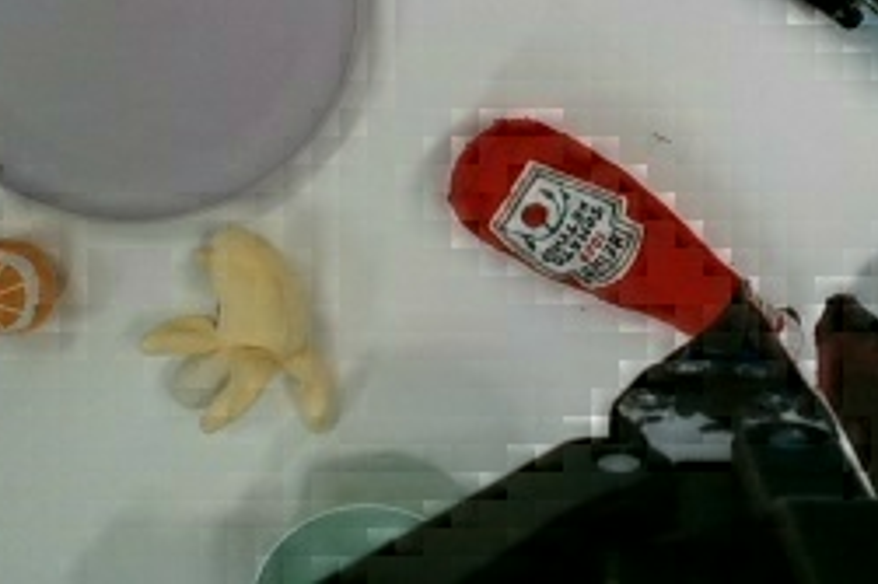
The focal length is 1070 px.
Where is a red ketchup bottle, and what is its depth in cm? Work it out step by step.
Location: (543, 197)
Edge pixels: (567, 284), (628, 178)
Apparent size = √((628 − 567)² + (284 − 178)²) = 122 px
True size ≈ 5.6 cm
Depth = focal length × true size ÷ apparent size = 1070 × 5.6 ÷ 122 = 49.1 cm
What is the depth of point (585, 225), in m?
0.487
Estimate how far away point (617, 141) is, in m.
0.516
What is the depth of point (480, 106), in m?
0.512
